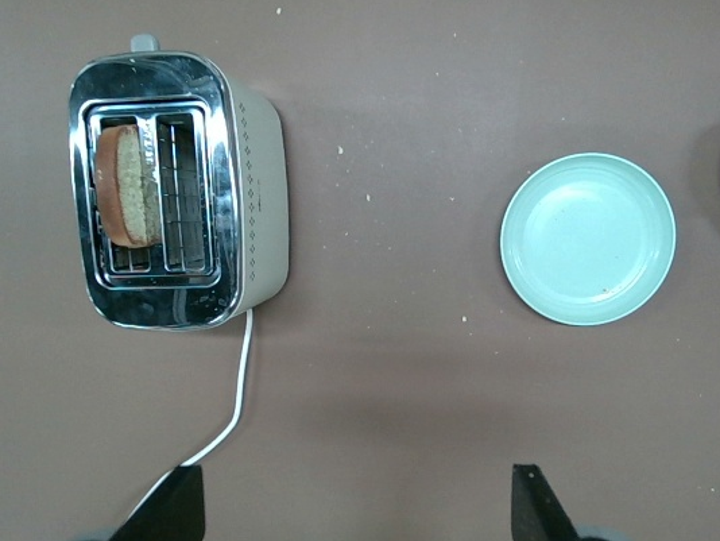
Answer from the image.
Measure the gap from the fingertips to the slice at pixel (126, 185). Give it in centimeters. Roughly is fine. Approx. 36 cm.
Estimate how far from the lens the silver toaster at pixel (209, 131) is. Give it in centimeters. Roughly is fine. Approx. 45 cm.
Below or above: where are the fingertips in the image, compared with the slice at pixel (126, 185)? Below.
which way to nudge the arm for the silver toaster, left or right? Left.
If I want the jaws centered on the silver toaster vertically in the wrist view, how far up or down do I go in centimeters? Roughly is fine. Up: 16 cm.
